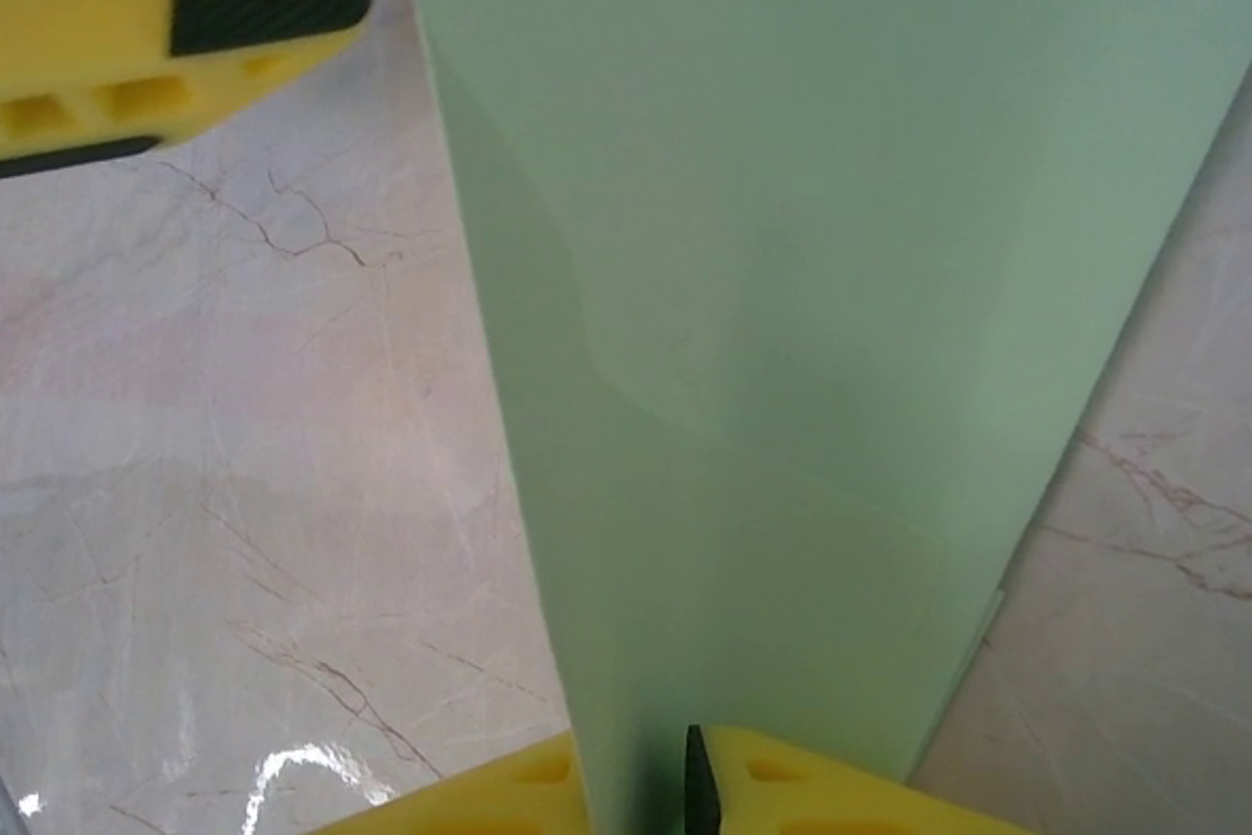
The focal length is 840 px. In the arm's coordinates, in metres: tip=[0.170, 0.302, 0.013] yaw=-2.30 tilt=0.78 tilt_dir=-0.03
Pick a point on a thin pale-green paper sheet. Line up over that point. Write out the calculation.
Thin pale-green paper sheet: pixel (819, 207)
Going straight down, the gripper lands at: (660, 768)
Error right in the picture: about 0.019 m
Error up in the picture: about 0.061 m
Picture right, in the arm's axes = (cos(yaw), sin(yaw)) = (cos(-2.30), sin(-2.30)) = (-0.666, -0.746)
Picture up, in the arm's axes = (-sin(yaw), cos(yaw)) = (0.746, -0.666)
Move = error right * picture right + error up * picture up = 0.019 * (-0.666, -0.746) + 0.061 * (0.746, -0.666) = (0.033, -0.055) m
Target = tip + move = (0.170, 0.302) + (0.033, -0.055) = (0.203, 0.247) m
Length of the move = sqrt(0.033^2 + (-0.055)^2) = 0.064 m
Lined up already (within 0.02 m)? 0.064 >= 0.02, so no
